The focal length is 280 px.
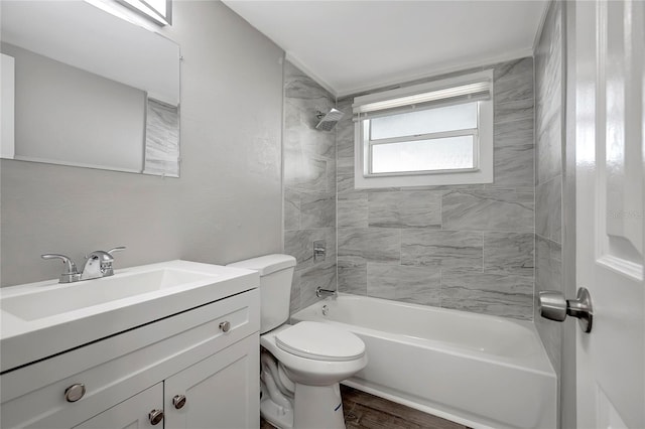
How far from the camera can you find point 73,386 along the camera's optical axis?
0.66m

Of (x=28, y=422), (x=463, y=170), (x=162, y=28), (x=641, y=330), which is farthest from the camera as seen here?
(x=463, y=170)

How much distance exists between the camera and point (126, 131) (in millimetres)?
1225

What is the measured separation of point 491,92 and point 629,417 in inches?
94.7

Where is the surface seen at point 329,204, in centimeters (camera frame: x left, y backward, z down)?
(-6, -271, -9)

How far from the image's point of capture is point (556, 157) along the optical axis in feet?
4.68

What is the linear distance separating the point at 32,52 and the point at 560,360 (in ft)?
8.25

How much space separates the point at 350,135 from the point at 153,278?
2.14 meters

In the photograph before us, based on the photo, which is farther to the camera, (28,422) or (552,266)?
(552,266)

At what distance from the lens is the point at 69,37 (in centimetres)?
106

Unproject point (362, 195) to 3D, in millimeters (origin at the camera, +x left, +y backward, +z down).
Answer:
(-389, -2713, -182)

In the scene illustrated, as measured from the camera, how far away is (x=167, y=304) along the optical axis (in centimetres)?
86

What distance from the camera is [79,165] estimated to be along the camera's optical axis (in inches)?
42.3

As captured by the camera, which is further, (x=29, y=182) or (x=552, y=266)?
(x=552, y=266)

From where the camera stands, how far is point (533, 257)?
80.8 inches

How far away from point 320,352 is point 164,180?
115 centimetres

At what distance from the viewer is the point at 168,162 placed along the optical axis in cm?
137

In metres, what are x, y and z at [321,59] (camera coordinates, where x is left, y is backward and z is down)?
(0.00, -2.24, -1.25)

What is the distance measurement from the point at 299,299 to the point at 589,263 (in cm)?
198

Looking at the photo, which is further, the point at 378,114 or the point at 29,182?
the point at 378,114

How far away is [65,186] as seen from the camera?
1035 millimetres

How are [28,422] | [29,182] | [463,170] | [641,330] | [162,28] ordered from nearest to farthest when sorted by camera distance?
[641,330], [28,422], [29,182], [162,28], [463,170]

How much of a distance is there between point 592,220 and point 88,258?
1458 mm
